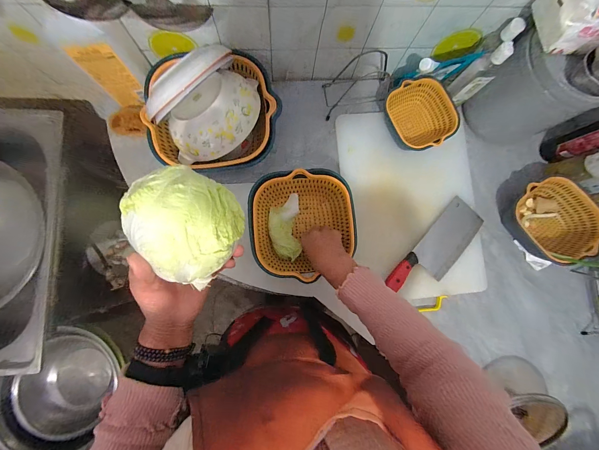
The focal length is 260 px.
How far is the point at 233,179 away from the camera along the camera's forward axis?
60.7cm

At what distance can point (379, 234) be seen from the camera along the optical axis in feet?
1.98

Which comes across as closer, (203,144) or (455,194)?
(203,144)

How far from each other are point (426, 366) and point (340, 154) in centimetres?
46.1

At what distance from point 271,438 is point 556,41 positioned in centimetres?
66.8

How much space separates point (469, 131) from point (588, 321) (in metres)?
0.54

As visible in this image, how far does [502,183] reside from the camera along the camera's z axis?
644 mm

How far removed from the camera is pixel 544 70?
459mm

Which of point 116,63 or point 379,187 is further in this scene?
point 379,187

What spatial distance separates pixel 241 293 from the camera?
1271mm

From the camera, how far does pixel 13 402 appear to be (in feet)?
2.45

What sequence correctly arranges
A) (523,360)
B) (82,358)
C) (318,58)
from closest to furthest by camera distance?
(318,58) < (523,360) < (82,358)

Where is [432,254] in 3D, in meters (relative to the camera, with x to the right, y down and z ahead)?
(0.305, 0.068, 0.604)

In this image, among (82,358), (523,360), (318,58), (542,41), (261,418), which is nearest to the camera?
(261,418)

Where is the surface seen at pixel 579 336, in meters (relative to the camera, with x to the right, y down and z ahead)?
(0.681, 0.271, 0.642)

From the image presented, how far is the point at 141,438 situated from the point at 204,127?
451 millimetres

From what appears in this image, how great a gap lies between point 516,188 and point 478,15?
1.267 feet

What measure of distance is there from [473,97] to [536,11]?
0.539 feet

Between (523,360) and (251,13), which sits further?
(523,360)

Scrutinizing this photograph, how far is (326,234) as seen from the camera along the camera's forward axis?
0.51m

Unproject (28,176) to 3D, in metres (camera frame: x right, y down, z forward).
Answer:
(-0.601, -0.106, 0.586)

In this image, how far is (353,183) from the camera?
619mm

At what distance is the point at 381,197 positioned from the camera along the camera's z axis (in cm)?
62.1
